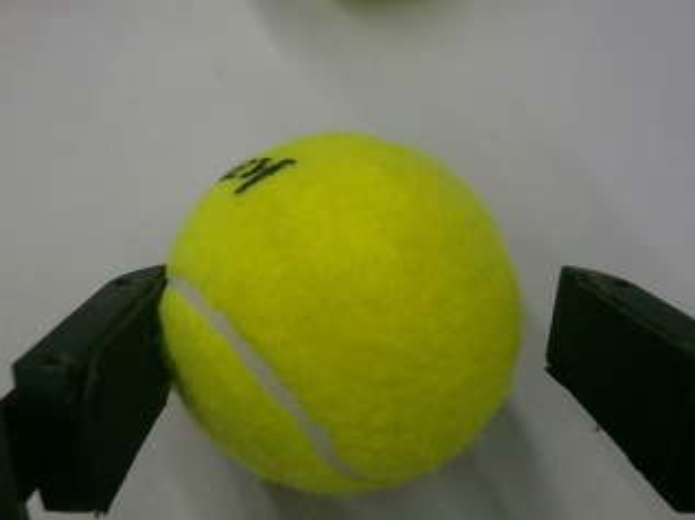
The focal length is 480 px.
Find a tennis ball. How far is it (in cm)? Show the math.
Pixel: (343, 312)
Endpoints: (278, 148), (402, 481)
Span in the image = sqrt((402 - 278)**2 + (481 - 148)**2) = 355 px
Actual span ~ 4.9 cm
Depth = focal length * actual span / span in the image = 480 * 4.9 / 355 = 6.6 cm
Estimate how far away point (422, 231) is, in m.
0.067
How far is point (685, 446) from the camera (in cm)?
6.5
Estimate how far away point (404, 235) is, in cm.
6.6
